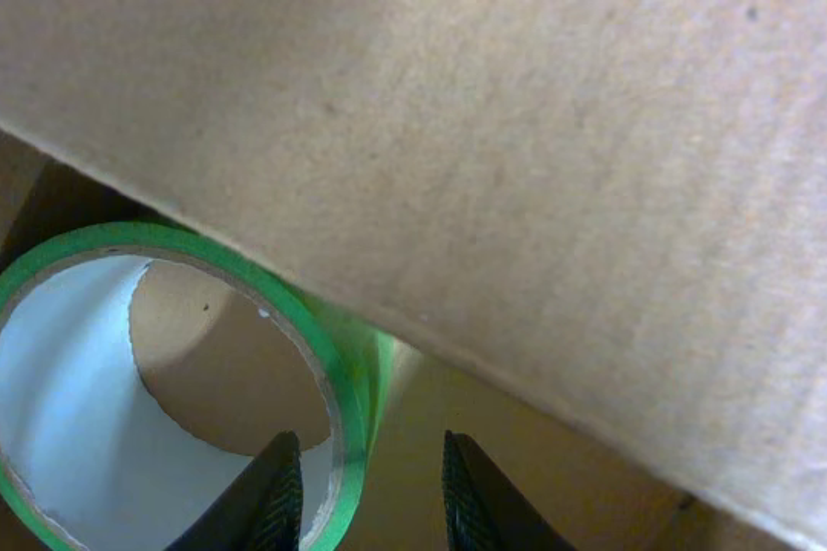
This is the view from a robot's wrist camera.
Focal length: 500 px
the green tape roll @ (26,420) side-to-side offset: Left 8.5 cm
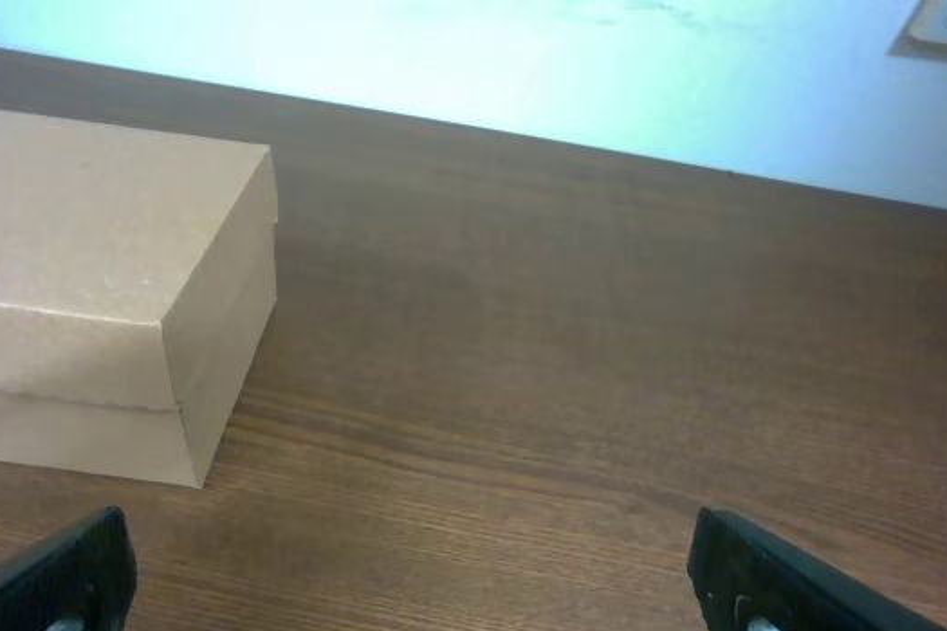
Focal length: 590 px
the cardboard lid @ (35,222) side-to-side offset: Left 14.7 cm
